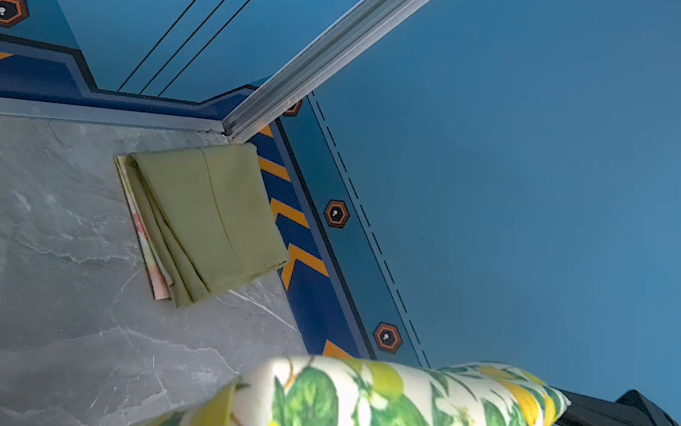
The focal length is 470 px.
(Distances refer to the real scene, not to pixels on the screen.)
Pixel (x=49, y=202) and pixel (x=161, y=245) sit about 0.14 metres from each other.
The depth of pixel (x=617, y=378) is 0.63 metres.
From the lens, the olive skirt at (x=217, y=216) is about 0.63 metres away.
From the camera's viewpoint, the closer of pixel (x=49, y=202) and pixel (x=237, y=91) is pixel (x=49, y=202).
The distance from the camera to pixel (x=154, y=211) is 0.56 metres.
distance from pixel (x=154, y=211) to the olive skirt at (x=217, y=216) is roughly 0.10 metres
